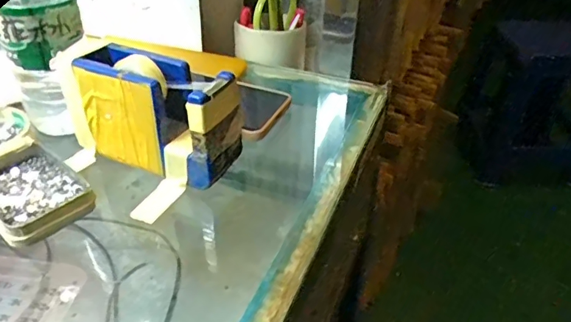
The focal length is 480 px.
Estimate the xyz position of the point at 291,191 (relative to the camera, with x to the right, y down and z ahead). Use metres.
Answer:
(0.008, 0.038, 0.603)

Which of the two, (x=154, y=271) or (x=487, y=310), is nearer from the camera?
(x=154, y=271)

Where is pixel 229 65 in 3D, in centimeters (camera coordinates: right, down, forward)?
(-6.1, -10.4, 52.7)

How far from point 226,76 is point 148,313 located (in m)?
0.252

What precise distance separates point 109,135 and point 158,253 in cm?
19.1

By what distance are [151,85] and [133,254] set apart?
25.5cm

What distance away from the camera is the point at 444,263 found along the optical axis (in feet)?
3.867

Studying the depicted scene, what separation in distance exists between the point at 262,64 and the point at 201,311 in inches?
10.36

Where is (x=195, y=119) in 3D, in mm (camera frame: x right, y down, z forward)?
(-59, -27, 318)

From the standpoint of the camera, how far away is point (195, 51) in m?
0.530

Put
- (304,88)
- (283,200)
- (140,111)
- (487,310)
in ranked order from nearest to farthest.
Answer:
1. (140,111)
2. (304,88)
3. (283,200)
4. (487,310)

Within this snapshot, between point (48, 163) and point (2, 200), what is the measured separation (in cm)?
4.6

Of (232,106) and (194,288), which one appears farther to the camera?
(194,288)

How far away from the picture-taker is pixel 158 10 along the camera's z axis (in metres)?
0.523

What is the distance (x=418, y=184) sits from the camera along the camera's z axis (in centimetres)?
98.8

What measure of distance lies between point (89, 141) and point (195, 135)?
0.111 m

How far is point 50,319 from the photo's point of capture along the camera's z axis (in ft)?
0.869

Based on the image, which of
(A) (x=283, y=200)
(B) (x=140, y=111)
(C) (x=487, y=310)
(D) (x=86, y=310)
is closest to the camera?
(B) (x=140, y=111)

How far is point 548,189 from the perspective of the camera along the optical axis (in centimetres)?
122.1

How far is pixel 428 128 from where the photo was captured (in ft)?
3.210

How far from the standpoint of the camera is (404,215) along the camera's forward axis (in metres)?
1.045

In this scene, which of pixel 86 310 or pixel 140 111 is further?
pixel 86 310

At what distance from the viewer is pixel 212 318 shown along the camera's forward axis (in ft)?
1.471
